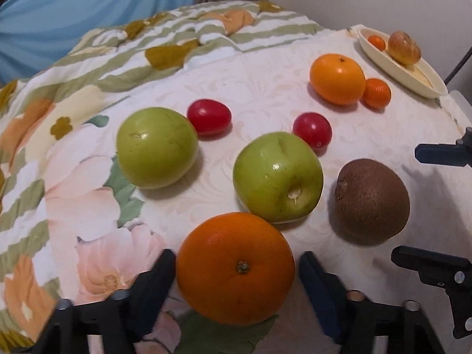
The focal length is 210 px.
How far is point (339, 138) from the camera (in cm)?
16.8
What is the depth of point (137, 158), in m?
0.109
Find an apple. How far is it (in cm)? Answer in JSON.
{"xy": [277, 173], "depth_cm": 10.1}
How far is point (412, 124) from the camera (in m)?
0.188
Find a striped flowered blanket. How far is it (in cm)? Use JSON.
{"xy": [153, 50], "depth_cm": 46.1}
